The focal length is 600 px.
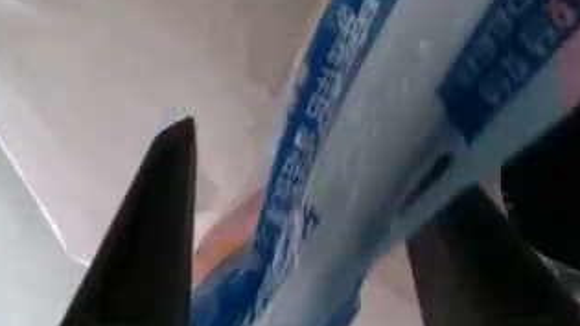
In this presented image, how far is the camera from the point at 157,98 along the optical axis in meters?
0.237

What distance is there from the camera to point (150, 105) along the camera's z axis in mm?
234

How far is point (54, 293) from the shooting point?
160.2 centimetres

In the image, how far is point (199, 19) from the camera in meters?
0.266

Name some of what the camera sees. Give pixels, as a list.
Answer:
- packet [463,61]

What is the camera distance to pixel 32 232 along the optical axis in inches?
64.89

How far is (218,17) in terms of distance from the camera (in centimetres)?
27.4

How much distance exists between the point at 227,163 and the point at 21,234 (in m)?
1.627

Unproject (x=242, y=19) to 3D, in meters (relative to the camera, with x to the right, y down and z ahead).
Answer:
(-0.022, -0.067, 0.279)

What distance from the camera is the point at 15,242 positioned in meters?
1.685

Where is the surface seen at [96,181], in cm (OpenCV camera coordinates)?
(-7.0, 0.7, 21.3)

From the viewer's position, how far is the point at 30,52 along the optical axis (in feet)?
0.731
